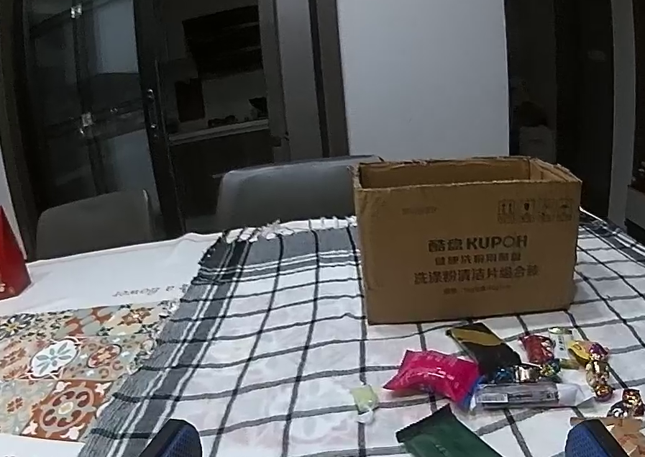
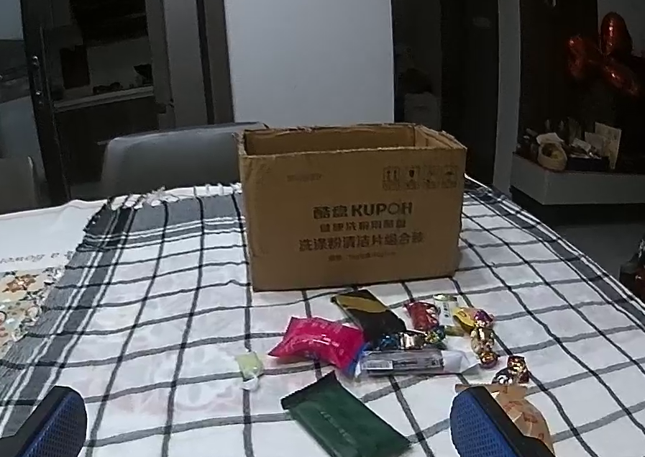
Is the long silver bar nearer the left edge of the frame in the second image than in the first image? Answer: yes
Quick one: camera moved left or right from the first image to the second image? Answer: right
